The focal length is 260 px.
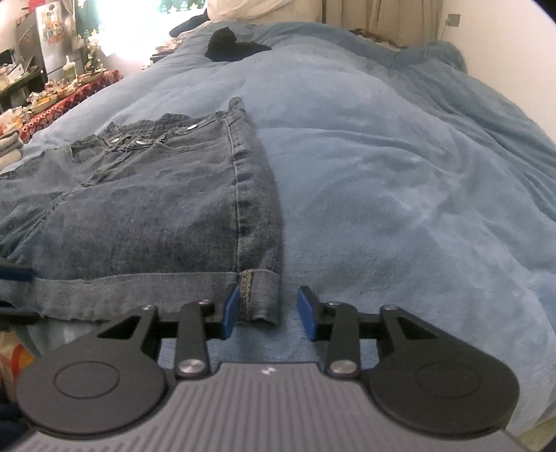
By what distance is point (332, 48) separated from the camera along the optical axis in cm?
97.6

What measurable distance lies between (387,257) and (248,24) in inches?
67.67

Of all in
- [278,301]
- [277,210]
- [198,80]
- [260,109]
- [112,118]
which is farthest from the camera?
[198,80]

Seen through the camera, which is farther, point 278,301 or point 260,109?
point 260,109

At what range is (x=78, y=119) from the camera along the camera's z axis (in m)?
0.466

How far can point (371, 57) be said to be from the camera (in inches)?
43.72

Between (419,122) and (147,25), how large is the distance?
2427 mm

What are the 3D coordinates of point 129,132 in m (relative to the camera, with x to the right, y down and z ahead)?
(-0.232, -0.164, 0.370)

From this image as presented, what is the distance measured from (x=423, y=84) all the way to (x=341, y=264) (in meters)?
1.090

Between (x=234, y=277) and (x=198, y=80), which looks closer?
(x=234, y=277)

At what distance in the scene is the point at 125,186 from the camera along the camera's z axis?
0.215 meters

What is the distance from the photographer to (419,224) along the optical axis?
171 millimetres

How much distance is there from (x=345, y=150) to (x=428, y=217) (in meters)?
0.097

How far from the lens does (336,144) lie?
0.778 ft

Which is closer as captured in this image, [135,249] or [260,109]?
[135,249]

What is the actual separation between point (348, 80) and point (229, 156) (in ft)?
1.055

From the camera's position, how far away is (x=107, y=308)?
0.142 m

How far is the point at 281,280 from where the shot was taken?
0.508 feet

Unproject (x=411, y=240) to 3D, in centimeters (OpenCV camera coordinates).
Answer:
(9.7, 0.6, 15.8)

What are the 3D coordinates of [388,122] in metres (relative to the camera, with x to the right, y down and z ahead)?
(0.161, -0.143, 0.298)

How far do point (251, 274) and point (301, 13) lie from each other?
1899mm

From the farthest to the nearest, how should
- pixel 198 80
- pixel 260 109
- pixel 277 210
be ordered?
1. pixel 198 80
2. pixel 260 109
3. pixel 277 210

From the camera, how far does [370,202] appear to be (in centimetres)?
17.9
